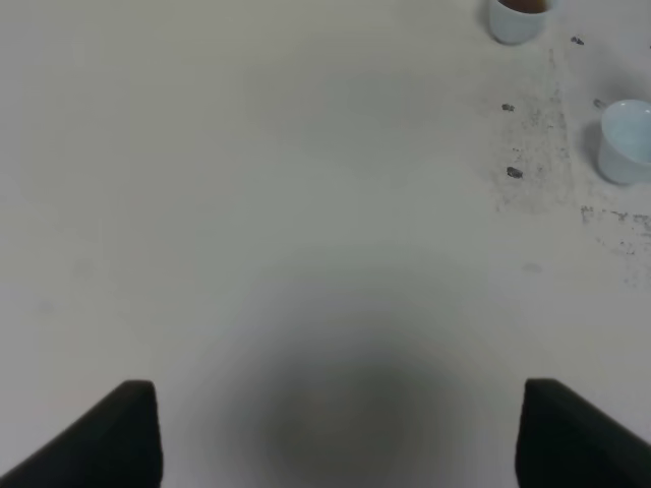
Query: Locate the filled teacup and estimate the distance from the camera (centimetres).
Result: column 516, row 24, 46.0 cm
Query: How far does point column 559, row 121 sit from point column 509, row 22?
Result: Approx. 8.6 cm.
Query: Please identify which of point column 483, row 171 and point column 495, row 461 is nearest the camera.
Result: Point column 495, row 461.
